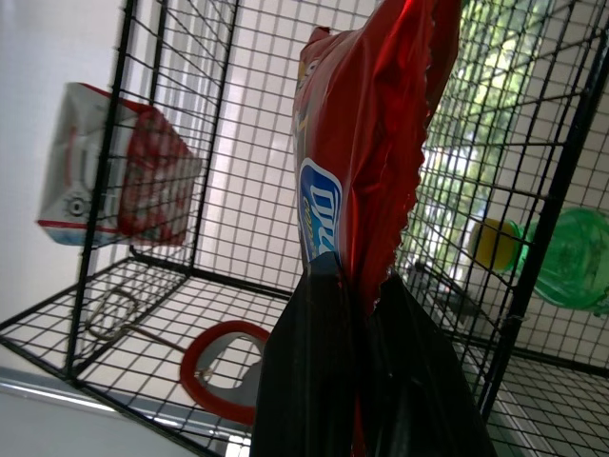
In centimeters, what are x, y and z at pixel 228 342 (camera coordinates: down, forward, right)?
(6.5, 21.8, -4.5)

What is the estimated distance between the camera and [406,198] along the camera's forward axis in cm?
6.6

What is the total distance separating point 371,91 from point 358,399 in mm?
55

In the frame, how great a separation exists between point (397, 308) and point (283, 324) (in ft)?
0.07

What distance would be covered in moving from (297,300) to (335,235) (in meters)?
0.02

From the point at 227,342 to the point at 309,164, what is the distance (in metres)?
0.14

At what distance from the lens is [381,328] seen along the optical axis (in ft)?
0.21

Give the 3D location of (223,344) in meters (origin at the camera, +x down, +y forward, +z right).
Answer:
(0.066, 0.216, -0.047)

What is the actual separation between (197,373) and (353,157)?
15.9cm

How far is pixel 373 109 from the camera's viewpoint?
0.07 meters

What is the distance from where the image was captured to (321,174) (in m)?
0.10

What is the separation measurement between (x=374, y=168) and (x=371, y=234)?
0.01 m

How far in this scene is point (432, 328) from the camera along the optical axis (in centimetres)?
6.7

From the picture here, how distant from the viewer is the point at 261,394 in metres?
0.06

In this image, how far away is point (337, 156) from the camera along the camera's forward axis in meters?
0.09

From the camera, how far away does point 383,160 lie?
2.59 inches

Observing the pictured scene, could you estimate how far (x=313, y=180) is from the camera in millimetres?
108

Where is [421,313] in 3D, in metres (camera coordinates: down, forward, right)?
(0.015, 0.069, 0.021)
